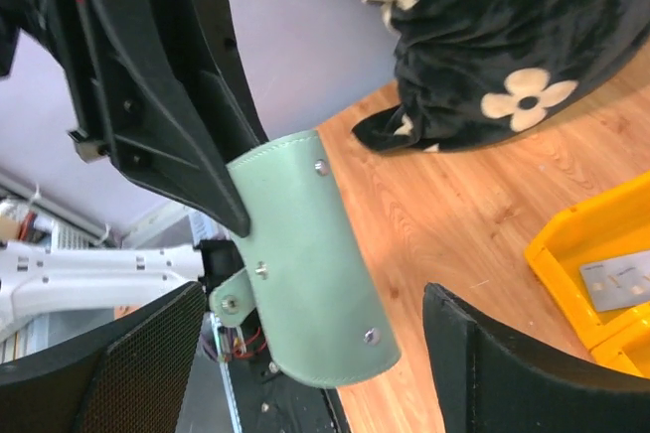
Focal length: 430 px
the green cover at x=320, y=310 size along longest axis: 10.3 cm
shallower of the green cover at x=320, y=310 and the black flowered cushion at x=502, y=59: The green cover
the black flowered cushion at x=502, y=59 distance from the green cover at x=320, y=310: 42.8 cm
